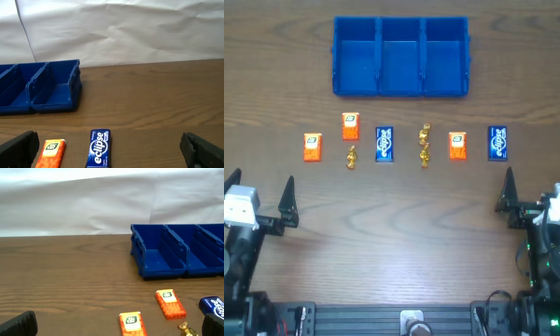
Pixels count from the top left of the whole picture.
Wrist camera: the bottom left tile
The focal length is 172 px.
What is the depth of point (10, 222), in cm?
56.7
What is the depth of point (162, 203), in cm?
59.1
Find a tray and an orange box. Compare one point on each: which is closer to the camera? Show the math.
Tray: pixel (162, 272), depth ≈ 38.4 cm
Orange box: pixel (132, 332), depth ≈ 27.4 cm
Compare the depths: 27.4 < 38.4
Answer: orange box
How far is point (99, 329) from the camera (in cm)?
28.9
